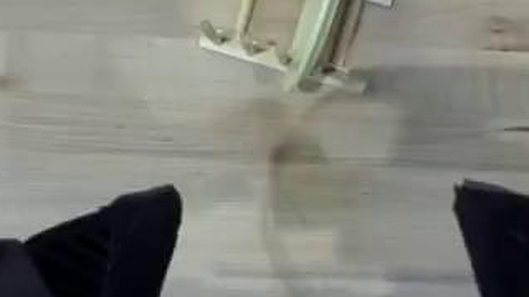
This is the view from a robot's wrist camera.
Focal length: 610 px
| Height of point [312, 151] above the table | 0 inches |
